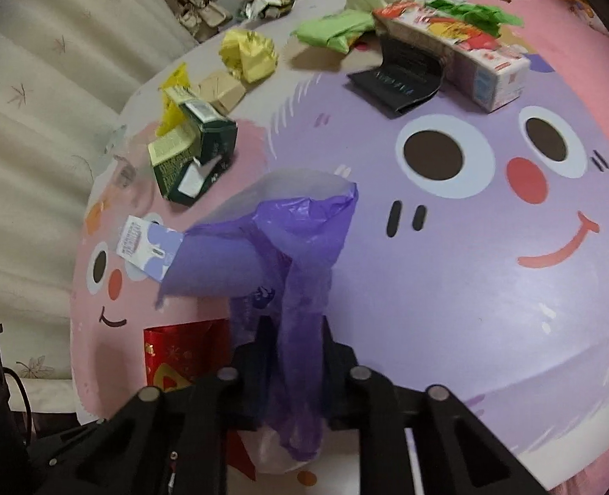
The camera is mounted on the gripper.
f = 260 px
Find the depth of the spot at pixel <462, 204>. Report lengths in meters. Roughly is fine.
Around 0.13 meters.
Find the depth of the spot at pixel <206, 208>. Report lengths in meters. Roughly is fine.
Around 0.19 meters.
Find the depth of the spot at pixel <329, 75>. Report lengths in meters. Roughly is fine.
Around 0.19 meters.
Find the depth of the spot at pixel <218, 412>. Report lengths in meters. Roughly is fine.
Around 0.06 meters.
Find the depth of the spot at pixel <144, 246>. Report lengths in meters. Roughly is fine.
Around 0.16 meters.
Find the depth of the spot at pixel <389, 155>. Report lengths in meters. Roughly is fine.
Around 0.15 meters.
